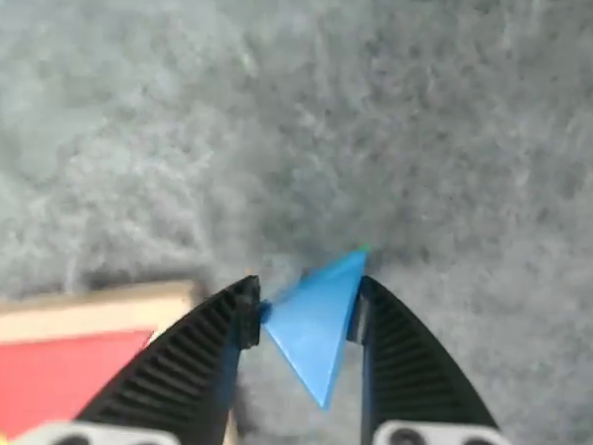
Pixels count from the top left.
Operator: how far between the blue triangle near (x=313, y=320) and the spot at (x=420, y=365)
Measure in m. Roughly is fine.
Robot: 0.03 m
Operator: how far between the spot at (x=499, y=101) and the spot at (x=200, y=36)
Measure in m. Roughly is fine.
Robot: 0.07 m
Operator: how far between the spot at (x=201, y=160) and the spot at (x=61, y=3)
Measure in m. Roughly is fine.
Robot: 0.05 m
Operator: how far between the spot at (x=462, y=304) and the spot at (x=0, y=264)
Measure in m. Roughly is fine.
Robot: 0.13 m
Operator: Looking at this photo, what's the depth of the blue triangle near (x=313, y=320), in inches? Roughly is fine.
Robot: 5 in
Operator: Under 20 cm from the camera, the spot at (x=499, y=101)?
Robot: yes
